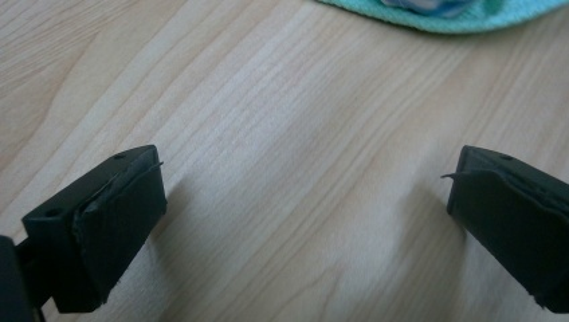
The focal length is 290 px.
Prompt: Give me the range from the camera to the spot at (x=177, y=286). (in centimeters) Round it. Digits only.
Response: 9

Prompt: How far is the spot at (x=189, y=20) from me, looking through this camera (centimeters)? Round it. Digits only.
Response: 13

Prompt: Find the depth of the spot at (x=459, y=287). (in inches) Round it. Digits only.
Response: 3

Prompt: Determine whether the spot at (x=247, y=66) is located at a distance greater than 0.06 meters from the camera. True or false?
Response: True.

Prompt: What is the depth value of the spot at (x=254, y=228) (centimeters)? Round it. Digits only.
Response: 9

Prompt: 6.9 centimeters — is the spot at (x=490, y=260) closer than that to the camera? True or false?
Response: False.

